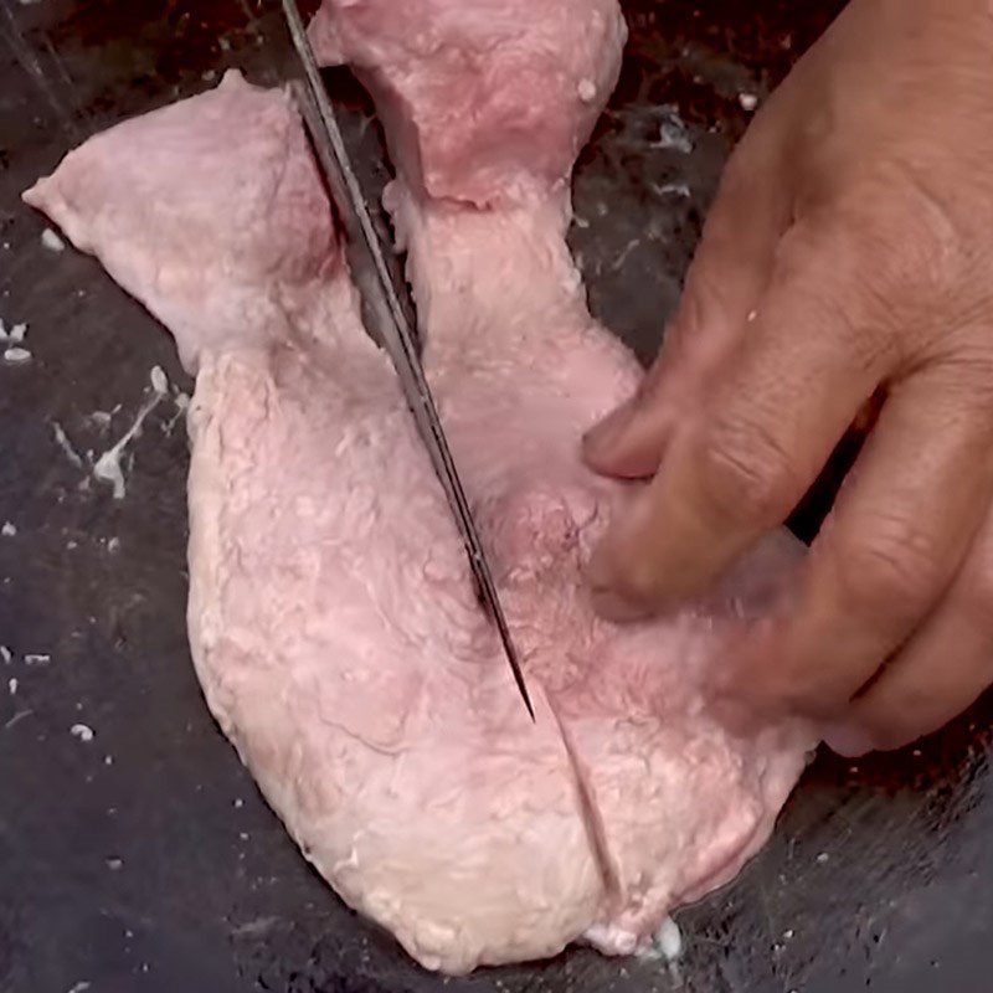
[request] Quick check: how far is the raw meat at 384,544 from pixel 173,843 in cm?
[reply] 6.0 centimetres
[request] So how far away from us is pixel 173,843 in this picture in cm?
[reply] 44.5 centimetres
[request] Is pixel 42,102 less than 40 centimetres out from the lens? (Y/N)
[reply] N
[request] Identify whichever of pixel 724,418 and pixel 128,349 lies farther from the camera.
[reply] pixel 128,349
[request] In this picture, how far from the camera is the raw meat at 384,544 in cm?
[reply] 44.4 centimetres
